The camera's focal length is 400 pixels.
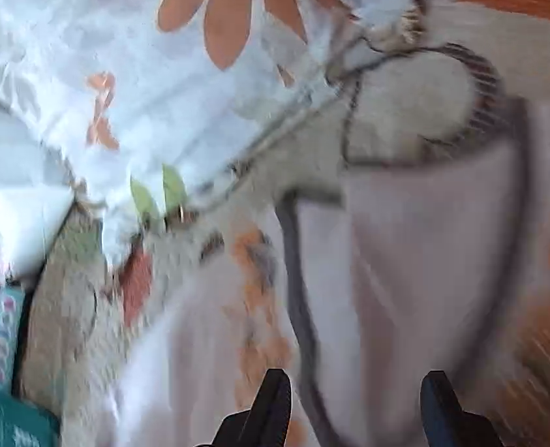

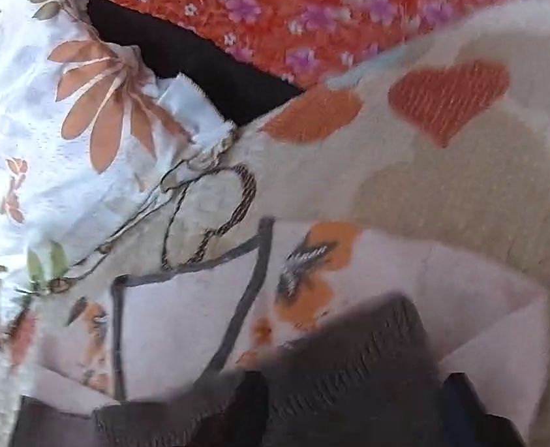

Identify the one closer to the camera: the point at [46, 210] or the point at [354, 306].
Going with the point at [354, 306].
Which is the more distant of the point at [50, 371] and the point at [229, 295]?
It's the point at [50, 371].
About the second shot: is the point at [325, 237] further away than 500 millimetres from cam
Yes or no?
no
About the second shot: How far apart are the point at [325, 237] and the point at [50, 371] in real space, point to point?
They're about 318 millimetres apart.
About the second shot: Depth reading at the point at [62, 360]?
Around 340 millimetres.
